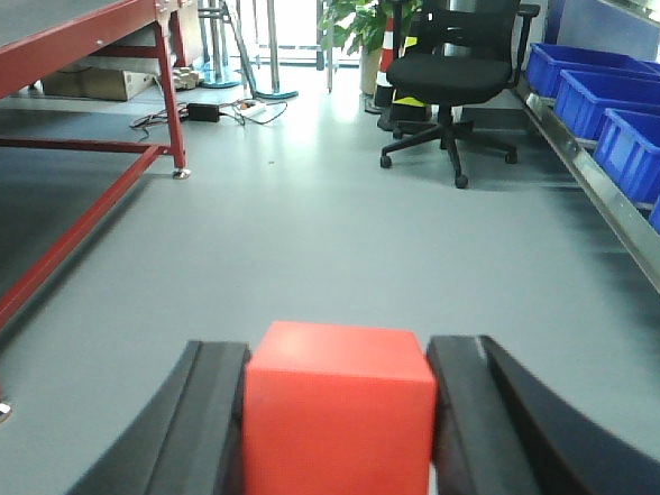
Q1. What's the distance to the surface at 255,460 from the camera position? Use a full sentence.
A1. The camera depth at the surface at 255,460 is 0.3ft.

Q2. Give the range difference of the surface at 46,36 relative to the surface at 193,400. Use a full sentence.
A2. Behind the surface at 193,400, at a greater camera distance, sits the surface at 46,36, by 4.3ft.

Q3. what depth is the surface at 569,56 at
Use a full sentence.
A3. Along the camera's viewing axis, the surface at 569,56 is 8.0ft out.

